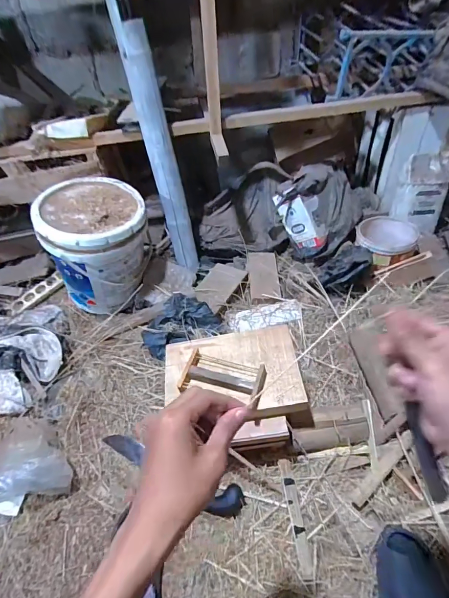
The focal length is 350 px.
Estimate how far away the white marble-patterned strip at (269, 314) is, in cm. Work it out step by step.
Edges: (227, 323), (301, 308)
Actual span ≈ 23.6 cm
Span in the image = √((301 - 227)² + (323 - 308)²) = 76 px
Depth = focal length × actual span / span in the image = 350 × 23.6 / 76 = 108.7 cm
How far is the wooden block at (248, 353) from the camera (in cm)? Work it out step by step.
Edges: (164, 377), (302, 377)
Actual span ≈ 29.9 cm
Span in the image = 302 - 164 = 138 px
Depth = focal length × actual span / span in the image = 350 × 29.9 / 138 = 75.8 cm
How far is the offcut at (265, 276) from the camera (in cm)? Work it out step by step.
Edges: (260, 252), (267, 298)
Actual span ≈ 16.4 cm
Span in the image = √((267 - 260)² + (298 - 252)²) = 47 px
Depth = focal length × actual span / span in the image = 350 × 16.4 / 47 = 122.1 cm
